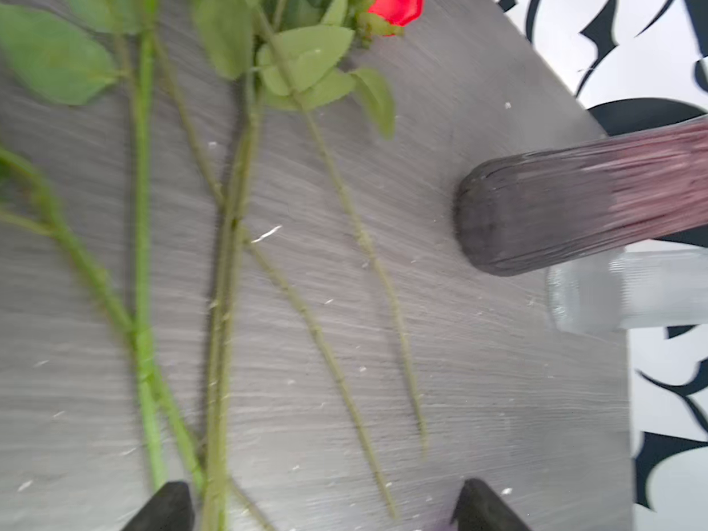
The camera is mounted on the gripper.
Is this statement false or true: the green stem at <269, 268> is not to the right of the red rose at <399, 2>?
true

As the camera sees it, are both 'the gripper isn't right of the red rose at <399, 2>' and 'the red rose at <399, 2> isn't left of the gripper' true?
yes

